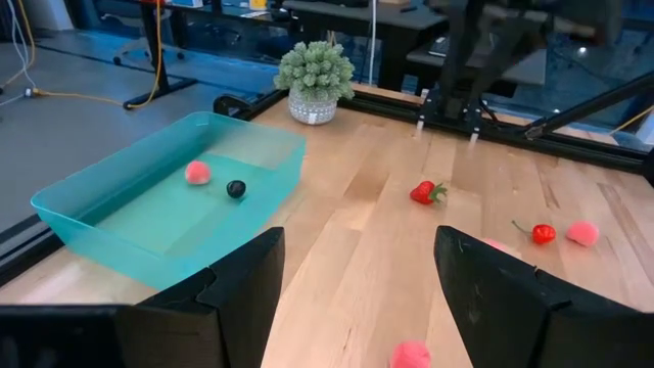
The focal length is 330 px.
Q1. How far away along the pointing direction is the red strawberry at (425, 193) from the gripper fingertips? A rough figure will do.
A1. 13 inches.

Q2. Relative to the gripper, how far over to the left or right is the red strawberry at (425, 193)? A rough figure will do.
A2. Right by 5 inches.

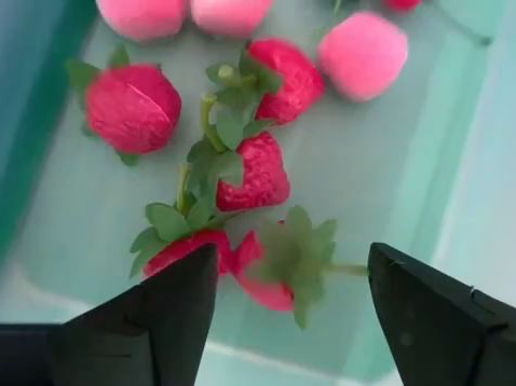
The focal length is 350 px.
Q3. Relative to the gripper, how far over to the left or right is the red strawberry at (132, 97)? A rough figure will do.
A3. Left by 2 inches.

